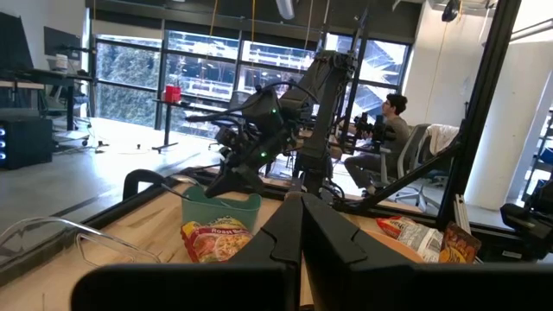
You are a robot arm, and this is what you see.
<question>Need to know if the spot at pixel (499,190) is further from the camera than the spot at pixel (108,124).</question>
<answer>No.</answer>
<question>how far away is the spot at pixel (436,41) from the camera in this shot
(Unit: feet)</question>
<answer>12 feet.</answer>
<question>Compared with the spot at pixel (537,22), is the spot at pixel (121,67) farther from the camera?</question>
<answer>Yes.</answer>
